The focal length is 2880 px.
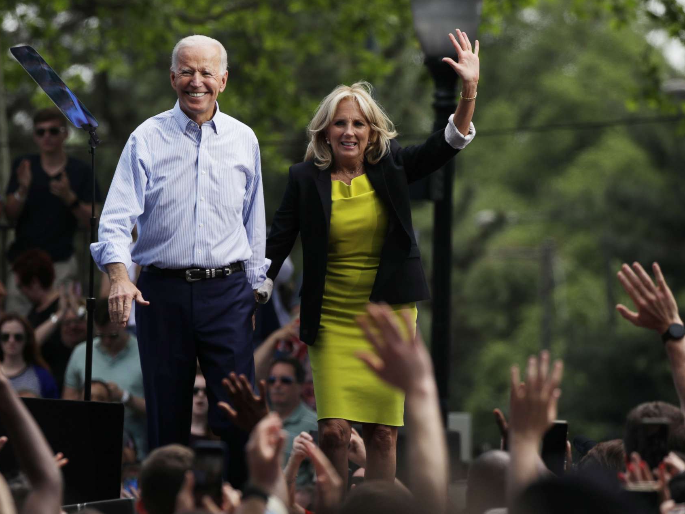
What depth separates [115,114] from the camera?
57.2 metres

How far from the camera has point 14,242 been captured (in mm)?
20640

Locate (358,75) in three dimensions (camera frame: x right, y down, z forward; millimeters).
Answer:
(276, -3098, 49163)

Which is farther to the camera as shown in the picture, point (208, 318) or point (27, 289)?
point (27, 289)

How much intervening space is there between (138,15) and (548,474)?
35396mm

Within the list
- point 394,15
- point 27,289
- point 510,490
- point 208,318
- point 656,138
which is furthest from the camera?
point 656,138

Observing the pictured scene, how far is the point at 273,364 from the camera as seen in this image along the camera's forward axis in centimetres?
1784

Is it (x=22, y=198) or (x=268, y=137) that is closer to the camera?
(x=22, y=198)

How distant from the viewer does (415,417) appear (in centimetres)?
728

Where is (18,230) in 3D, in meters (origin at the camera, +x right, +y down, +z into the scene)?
(-2.30, -0.19, 20.41)

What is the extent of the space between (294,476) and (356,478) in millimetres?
2251

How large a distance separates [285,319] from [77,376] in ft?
11.9

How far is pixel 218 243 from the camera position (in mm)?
13038

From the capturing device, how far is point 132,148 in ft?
42.7

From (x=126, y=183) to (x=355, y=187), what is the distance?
3.44 feet

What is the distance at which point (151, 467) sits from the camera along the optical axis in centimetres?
885

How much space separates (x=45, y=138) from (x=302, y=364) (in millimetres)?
2440

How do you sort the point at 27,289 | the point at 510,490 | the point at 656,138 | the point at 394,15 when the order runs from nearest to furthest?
the point at 510,490, the point at 27,289, the point at 394,15, the point at 656,138

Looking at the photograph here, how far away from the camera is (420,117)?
6423 centimetres

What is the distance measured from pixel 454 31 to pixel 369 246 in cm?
793

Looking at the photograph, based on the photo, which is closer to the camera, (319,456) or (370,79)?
(319,456)

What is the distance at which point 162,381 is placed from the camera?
13.0 meters

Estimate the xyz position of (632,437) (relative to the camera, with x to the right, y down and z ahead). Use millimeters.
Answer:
(1014, 630, 10090)
